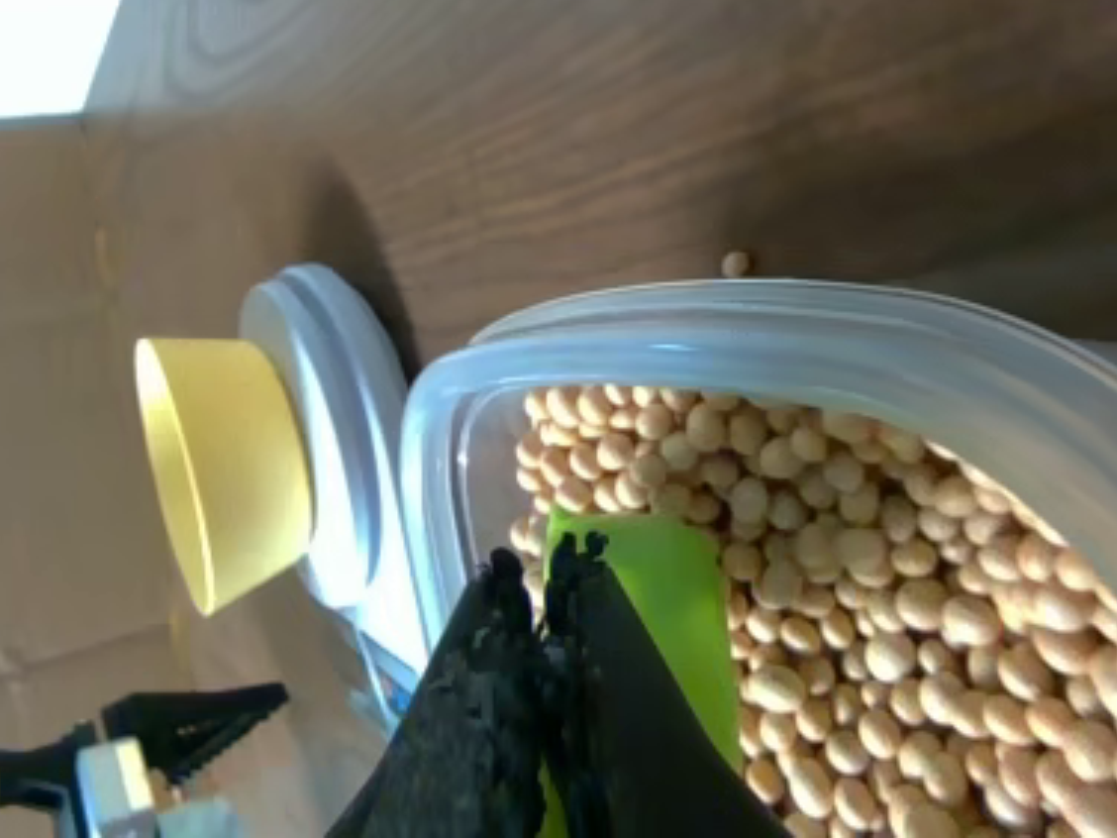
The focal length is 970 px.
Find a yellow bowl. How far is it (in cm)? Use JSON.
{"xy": [215, 405], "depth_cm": 36.9}
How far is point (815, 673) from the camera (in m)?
0.148
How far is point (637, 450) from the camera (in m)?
0.162
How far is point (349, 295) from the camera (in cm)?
38.7
